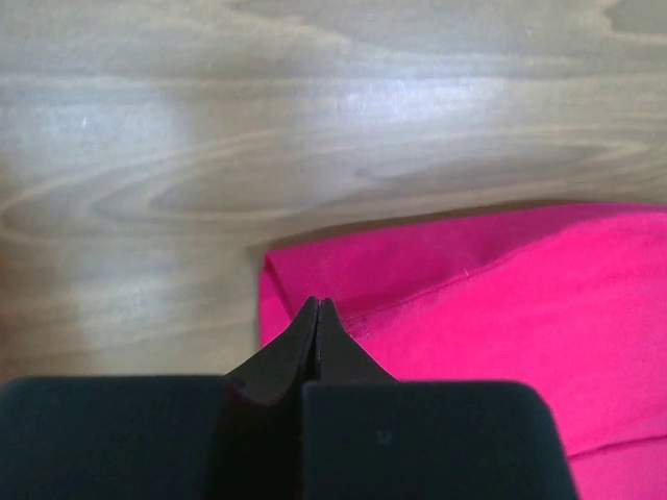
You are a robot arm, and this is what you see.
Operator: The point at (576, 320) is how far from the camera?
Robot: About 27.0 cm
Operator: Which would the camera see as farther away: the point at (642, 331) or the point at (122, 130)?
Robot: The point at (642, 331)
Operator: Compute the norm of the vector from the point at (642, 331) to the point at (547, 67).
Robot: About 20.7 cm
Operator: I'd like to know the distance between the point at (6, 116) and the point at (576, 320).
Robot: About 32.5 cm
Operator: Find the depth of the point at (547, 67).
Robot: About 21.0 cm
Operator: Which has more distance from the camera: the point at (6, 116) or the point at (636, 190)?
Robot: The point at (636, 190)
